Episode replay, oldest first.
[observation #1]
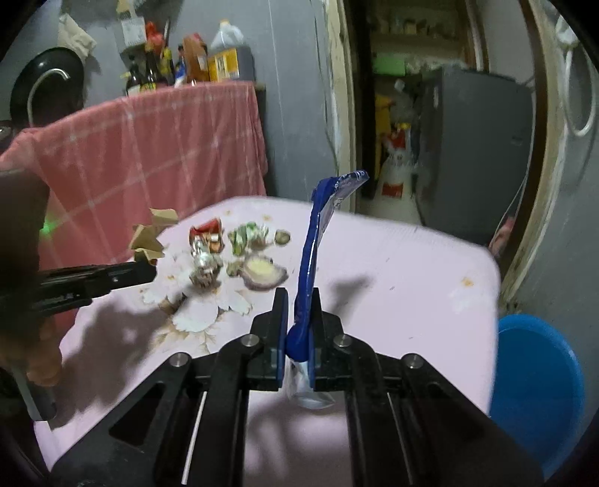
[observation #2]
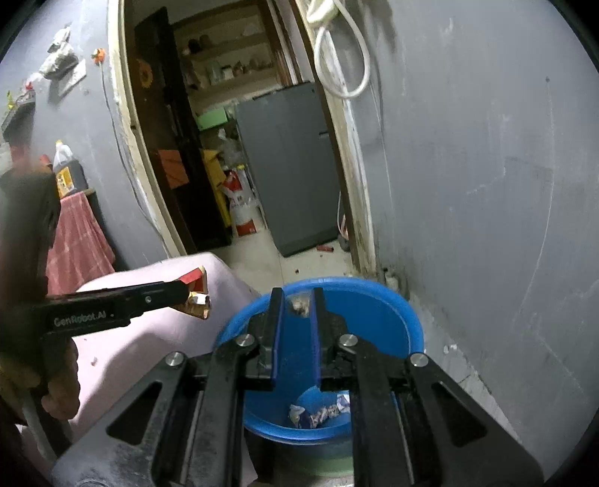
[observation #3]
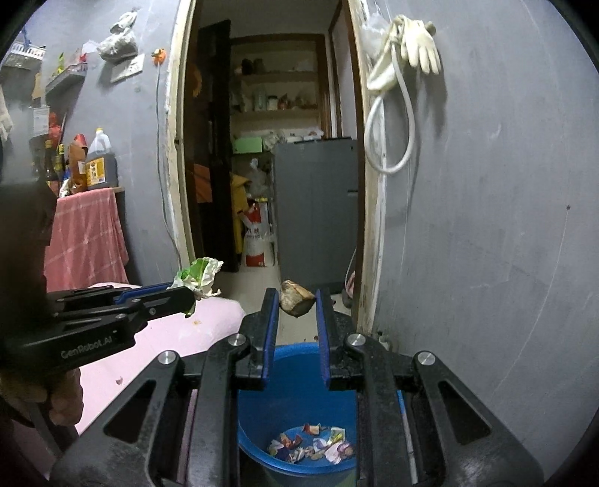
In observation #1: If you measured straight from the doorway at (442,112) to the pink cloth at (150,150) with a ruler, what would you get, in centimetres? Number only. 97.9
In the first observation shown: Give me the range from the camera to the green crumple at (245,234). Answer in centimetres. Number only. 27.0
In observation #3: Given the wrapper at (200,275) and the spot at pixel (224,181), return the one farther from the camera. spot at pixel (224,181)
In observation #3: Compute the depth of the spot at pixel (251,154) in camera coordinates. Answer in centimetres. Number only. 173.2
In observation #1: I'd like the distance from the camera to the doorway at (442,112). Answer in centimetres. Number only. 68.2
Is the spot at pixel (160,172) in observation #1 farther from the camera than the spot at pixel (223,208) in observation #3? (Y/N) N.
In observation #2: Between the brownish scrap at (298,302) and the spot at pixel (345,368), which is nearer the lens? spot at pixel (345,368)
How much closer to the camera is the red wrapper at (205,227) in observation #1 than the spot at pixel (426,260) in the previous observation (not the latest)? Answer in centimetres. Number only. 36.4
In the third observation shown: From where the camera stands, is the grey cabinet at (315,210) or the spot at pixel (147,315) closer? spot at pixel (147,315)
